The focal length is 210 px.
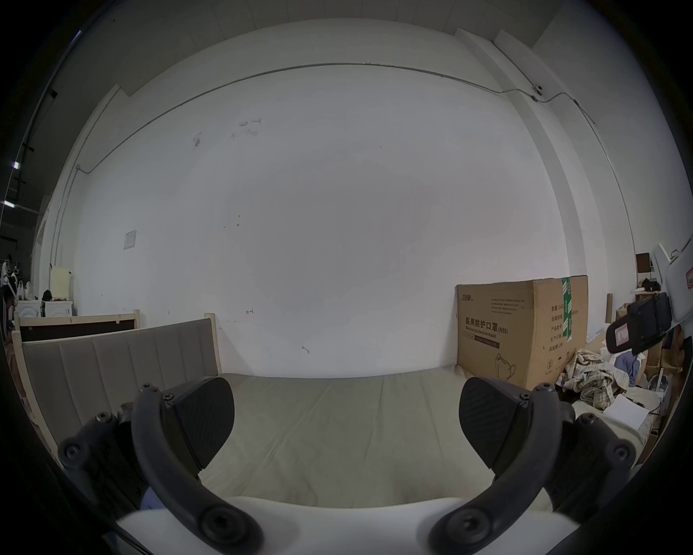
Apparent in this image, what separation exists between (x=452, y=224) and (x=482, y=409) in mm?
1324

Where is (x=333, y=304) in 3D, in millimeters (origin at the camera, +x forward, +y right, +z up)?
(1139, -75, -145)

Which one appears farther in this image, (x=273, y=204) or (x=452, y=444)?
(x=273, y=204)

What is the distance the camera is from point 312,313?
1135mm

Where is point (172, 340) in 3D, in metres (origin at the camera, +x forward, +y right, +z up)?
(0.705, -0.823, -0.294)

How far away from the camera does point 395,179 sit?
46.71 inches

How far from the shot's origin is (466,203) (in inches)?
46.25

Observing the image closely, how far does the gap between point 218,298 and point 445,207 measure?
1571 mm

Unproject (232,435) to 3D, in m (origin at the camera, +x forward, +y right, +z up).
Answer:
(0.493, -0.396, -0.543)

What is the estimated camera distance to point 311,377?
110.6 centimetres

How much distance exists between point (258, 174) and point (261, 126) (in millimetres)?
489

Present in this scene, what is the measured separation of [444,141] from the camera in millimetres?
1206

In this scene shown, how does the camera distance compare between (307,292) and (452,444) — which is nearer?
(452,444)

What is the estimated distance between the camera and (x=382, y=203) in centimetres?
117.6

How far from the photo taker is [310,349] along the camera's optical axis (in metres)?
1.120

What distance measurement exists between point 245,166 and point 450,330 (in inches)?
69.21

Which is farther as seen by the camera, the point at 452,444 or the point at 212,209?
the point at 212,209

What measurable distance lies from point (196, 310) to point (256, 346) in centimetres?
51.2

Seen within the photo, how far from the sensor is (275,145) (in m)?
1.213

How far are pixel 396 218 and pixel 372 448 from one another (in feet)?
3.734

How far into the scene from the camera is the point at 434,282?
1.145 m
